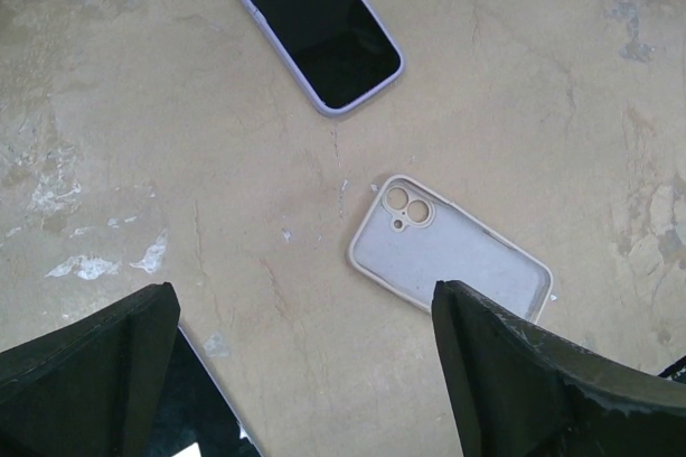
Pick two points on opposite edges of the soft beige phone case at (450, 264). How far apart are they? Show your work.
Actual size: about 15.2 cm
Endpoints: (367, 214), (538, 317)
Size in the image = sqrt((538 - 367)^2 + (317 - 214)^2) = 200 px
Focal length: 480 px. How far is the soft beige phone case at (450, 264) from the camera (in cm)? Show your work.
Distance from the camera = focal length * actual size / size in the image = 480 * 15.2 / 200 = 36.5 cm
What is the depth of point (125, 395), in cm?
11.2
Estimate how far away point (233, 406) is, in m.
0.308
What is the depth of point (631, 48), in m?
0.409
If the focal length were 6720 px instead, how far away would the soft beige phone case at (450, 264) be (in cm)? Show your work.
Distance from the camera = focal length * actual size / size in the image = 6720 * 15.2 / 200 = 510.7 cm
